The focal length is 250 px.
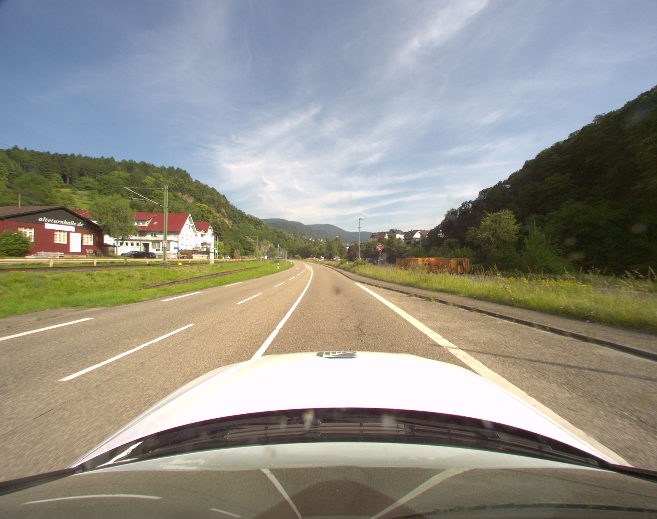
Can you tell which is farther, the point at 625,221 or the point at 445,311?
the point at 625,221

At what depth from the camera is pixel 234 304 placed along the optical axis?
30.8 feet

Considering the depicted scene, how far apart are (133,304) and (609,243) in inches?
3505

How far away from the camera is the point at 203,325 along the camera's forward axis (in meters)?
6.35

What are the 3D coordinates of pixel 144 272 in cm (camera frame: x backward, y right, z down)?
(-1915, -1473, 108)

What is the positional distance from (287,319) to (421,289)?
7.66 m

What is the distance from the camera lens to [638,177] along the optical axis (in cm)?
6894

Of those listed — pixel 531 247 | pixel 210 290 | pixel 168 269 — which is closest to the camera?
pixel 210 290

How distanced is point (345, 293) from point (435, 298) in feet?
14.4

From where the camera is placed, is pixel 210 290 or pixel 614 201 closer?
pixel 210 290

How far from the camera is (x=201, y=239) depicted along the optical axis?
72.3 metres

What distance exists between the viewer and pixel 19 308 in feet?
27.0

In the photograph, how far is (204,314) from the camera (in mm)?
7704

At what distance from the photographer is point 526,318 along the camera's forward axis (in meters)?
5.86

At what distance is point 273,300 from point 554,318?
29.4 ft

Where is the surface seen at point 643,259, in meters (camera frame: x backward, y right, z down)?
(-56.86, 71.71, 0.33)

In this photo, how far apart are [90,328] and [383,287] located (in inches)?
449

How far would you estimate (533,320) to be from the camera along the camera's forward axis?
18.8 ft

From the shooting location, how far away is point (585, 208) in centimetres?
6577

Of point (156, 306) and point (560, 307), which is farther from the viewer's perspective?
point (156, 306)

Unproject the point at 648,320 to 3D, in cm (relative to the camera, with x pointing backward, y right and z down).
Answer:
(-475, 609, 119)

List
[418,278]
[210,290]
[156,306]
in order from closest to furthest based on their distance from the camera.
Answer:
[156,306]
[418,278]
[210,290]

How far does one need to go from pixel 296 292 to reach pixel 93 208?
47425 mm
